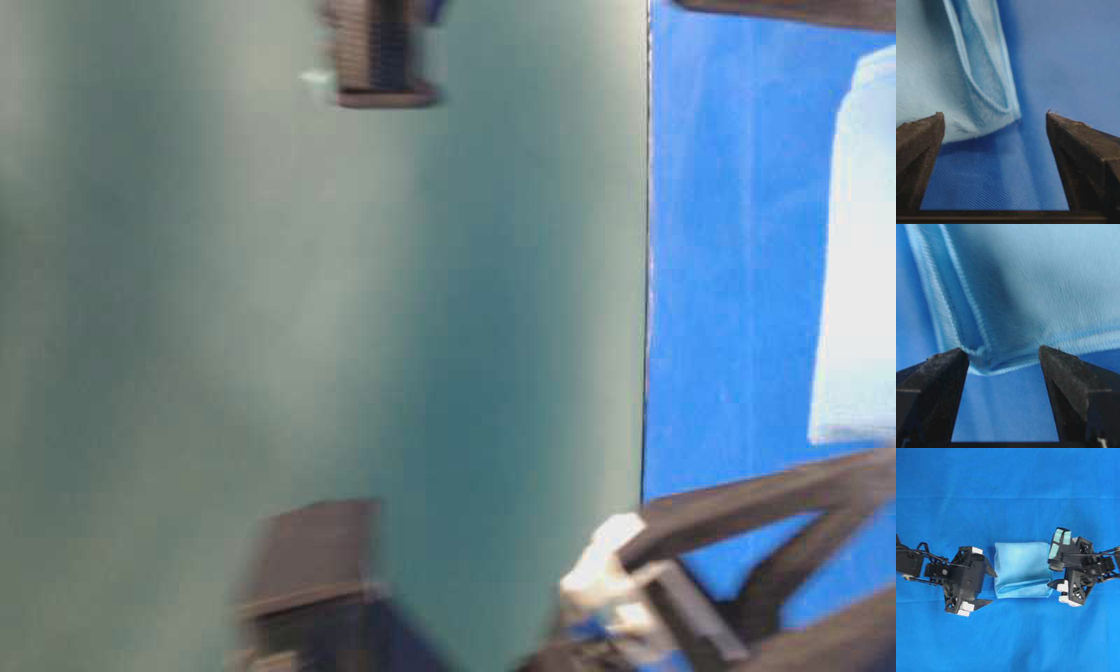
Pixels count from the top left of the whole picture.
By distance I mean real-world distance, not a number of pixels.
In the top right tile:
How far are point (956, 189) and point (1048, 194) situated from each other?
0.065m

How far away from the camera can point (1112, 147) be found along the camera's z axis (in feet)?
0.350

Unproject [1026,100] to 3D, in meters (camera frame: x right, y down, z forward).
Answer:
(0.014, -0.009, 0.223)

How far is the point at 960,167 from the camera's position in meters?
0.212

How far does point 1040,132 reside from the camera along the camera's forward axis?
21.6 centimetres

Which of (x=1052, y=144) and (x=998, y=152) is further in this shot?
(x=998, y=152)

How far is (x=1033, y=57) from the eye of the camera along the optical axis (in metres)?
0.229

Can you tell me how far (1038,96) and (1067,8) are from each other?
74mm

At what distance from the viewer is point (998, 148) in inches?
8.46

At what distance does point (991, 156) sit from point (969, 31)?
9.6 cm

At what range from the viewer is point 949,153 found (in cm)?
21.4

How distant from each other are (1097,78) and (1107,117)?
31 mm

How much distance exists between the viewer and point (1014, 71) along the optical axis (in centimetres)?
22.7

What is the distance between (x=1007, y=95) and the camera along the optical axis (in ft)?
0.701

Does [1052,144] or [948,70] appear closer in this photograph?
[1052,144]

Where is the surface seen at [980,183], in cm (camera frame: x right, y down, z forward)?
(-2.0, 5.1, 21.0)

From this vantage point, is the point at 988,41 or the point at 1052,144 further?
the point at 988,41
